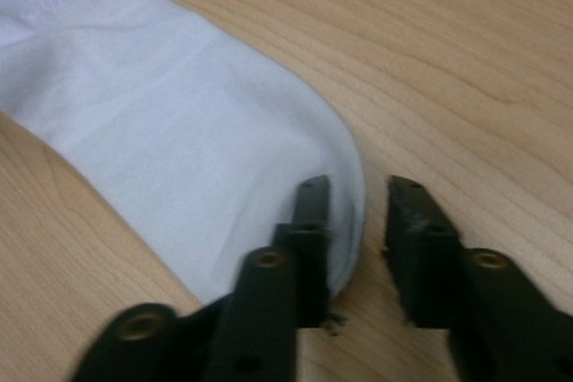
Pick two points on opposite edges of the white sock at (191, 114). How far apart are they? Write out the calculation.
True span ≈ 8.4 cm
Edge pixels: (110, 202), (252, 49)
Span in pixels = sqrt((252 - 110)^2 + (202 - 49)^2) = 209 px
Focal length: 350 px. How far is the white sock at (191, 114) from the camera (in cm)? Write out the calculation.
Depth = focal length * true span / span in pixels = 350 * 8.4 / 209 = 14.1 cm
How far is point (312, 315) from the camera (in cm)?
8.0
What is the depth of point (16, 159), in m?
0.147
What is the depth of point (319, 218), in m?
0.080
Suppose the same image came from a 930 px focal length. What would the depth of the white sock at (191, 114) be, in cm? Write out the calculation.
Depth = focal length * true span / span in pixels = 930 * 8.4 / 209 = 37.4 cm
